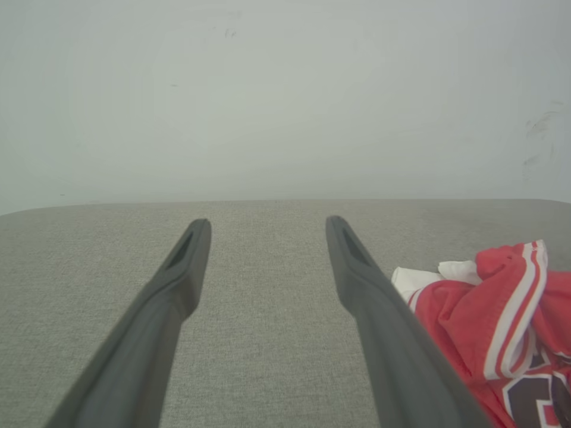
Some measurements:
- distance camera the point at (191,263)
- 8.2 centimeters
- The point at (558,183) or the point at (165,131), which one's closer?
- The point at (165,131)
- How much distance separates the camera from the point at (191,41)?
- 50.5 centimeters
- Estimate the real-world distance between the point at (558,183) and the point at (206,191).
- 94.1 centimeters
